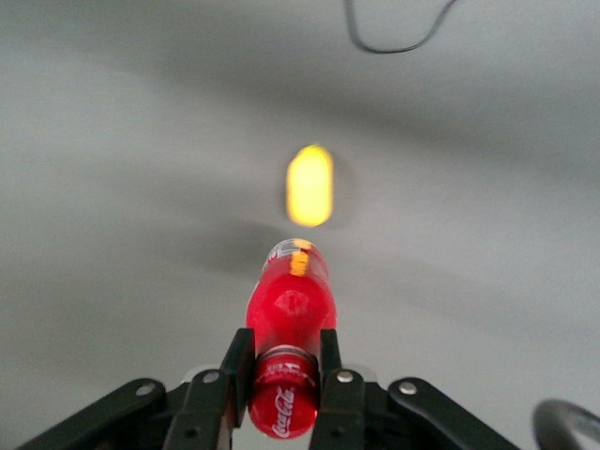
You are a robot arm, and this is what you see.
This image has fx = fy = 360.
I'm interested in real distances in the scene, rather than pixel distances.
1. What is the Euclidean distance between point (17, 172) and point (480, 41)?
That's roughly 55.6 cm.
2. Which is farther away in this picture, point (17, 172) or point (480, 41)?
Point (17, 172) is farther.
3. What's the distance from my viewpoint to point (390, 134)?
Around 40.4 cm.
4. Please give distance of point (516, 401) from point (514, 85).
Around 39.5 cm.
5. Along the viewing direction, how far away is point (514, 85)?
Around 38.6 cm.
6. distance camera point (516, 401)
Roughly 47.0 cm.
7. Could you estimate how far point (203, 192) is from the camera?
Roughly 43.0 cm.
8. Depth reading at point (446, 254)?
I'd say 43.1 cm.
